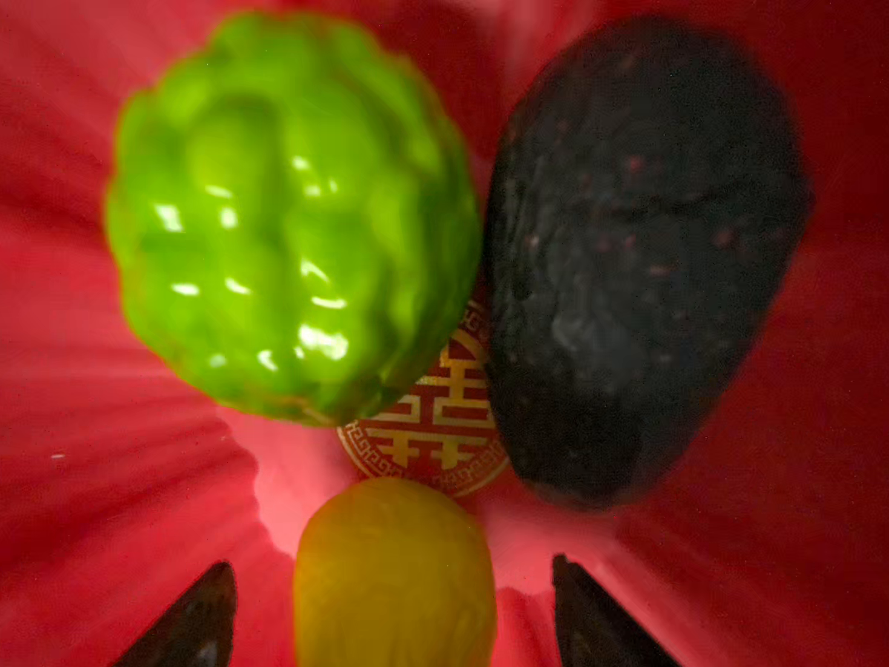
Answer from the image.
### From the camera's view, the space between the yellow ball at (x=394, y=604) and the black avocado at (x=642, y=252) lies on which side of the black avocado at (x=642, y=252), right or left?
1) left 2) right
1

### If someone pokes the left side of the black avocado at (x=642, y=252) from the camera's perspective, does it slide farther or closer with respect to the yellow ball at (x=394, y=604)?
1) farther 2) closer
1

### Dragging both straight at the camera, does the yellow ball at (x=394, y=604) reach it after the bumpy lime-green fruit at (x=290, y=220)?
1) yes 2) no
1

### Pulling the bumpy lime-green fruit at (x=290, y=220) toward the side edge of the photo it's farthest from: left or right?
1) right 2) left
1

### In a depth map from this camera where larger values mean farther, would the yellow ball at (x=394, y=604) have a larger value than the bumpy lime-green fruit at (x=290, y=220)?
1) no 2) yes
2

### For someone being photographed and looking back at this camera, is the bumpy lime-green fruit at (x=290, y=220) on their right or left?
1) left 2) right
2

